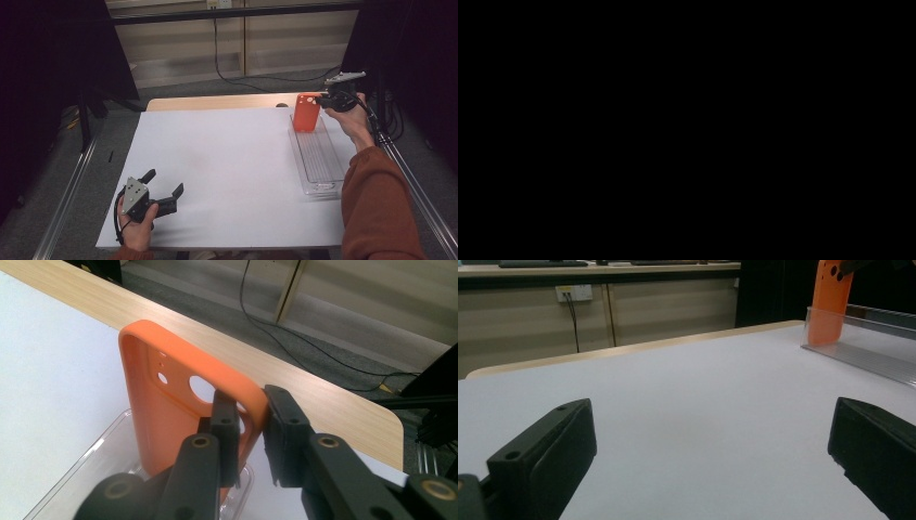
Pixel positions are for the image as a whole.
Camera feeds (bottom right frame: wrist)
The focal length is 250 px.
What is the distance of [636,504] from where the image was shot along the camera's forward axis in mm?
178

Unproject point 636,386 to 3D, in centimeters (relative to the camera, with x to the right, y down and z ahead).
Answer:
(-6.6, -0.4, 33.0)

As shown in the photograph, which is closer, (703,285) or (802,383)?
(802,383)

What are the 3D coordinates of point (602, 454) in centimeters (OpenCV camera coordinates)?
(-7.5, 5.7, 22.2)

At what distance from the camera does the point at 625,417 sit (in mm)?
271

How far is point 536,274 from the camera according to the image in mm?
1156

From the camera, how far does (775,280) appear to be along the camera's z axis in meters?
1.354

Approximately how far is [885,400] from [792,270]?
47.18 inches

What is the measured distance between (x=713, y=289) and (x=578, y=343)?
3.122 ft

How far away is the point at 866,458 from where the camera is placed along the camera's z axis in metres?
0.076

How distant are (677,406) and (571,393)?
136 mm

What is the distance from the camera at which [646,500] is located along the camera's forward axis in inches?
7.12

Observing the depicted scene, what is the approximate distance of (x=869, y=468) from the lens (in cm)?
7.5

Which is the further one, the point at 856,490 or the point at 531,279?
the point at 531,279

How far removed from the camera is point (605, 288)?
4.450ft

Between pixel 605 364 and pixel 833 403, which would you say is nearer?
pixel 833 403
